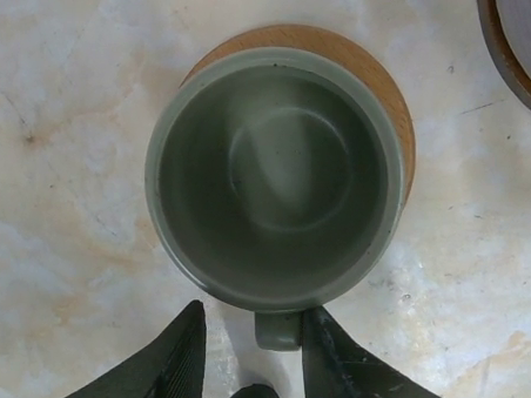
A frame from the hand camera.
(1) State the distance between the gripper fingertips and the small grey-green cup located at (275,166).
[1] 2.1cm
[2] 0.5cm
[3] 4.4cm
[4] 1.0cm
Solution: [3]
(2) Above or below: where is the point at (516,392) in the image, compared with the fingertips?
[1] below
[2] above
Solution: [1]
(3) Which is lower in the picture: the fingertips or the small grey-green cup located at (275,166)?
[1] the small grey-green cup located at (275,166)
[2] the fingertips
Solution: [2]
